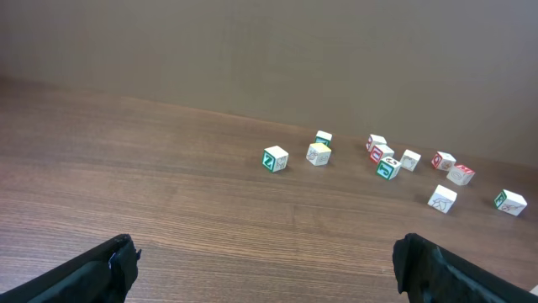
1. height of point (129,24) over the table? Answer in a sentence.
It's 150 mm up.
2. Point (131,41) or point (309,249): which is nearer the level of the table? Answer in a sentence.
It's point (309,249).
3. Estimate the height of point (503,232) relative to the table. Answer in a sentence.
Its height is 0 mm.
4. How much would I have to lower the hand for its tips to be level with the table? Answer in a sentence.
The tips are 175 mm up.
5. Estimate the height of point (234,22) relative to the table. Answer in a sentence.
Its height is 192 mm.
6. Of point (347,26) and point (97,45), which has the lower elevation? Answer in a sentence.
It's point (97,45).
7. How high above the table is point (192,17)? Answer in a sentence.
It's 184 mm up.
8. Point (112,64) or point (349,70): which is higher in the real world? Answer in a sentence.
Point (349,70) is higher.
